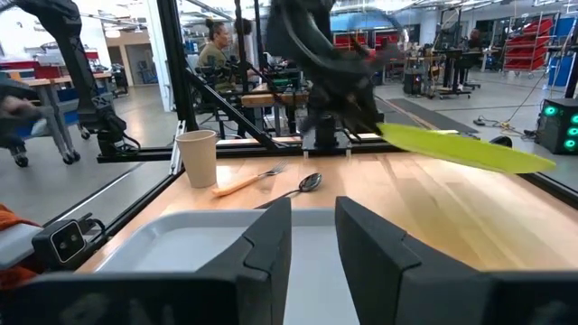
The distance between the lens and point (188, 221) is 46 cm.
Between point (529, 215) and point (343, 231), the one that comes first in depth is point (343, 231).
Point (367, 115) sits 43 cm from the camera.
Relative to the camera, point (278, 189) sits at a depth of 59 cm.
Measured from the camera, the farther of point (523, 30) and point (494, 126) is point (523, 30).
